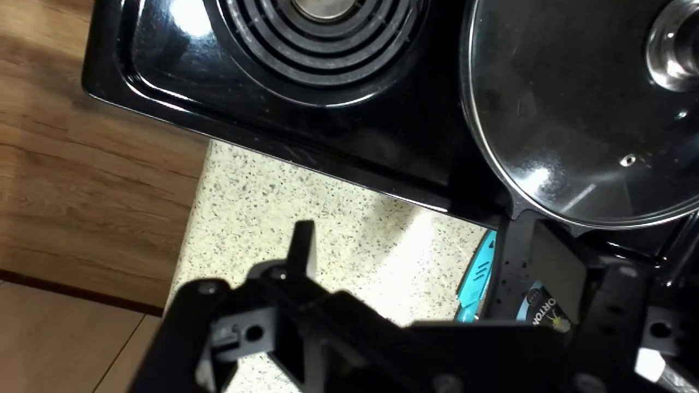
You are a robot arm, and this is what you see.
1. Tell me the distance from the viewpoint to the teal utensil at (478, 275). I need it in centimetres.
45 cm.
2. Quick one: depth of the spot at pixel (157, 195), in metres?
1.27 m.
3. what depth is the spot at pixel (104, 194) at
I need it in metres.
1.26 m.
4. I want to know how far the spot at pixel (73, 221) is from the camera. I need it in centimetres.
127 cm.
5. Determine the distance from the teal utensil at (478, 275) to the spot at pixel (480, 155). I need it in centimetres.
16 cm.
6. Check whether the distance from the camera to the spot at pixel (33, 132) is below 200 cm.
Yep.
